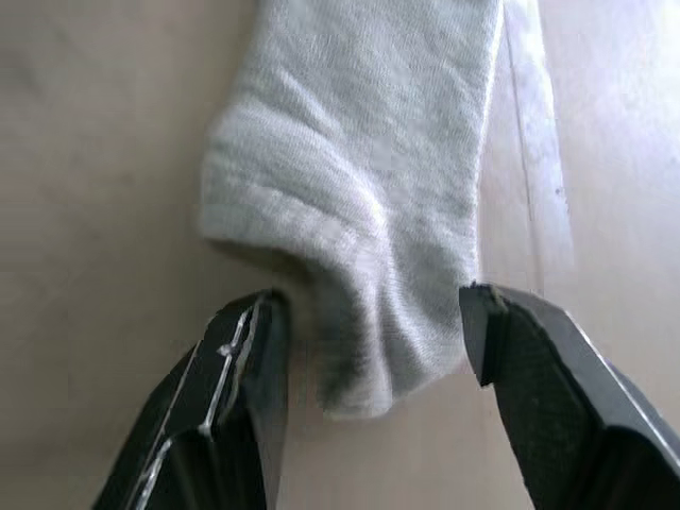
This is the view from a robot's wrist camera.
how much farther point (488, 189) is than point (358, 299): 4.5 centimetres
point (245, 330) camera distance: 7.4 centimetres
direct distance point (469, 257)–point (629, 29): 14.1 centimetres
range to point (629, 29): 16.9 centimetres
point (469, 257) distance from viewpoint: 11.0 centimetres
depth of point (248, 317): 7.7 centimetres
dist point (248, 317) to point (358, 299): 2.5 centimetres
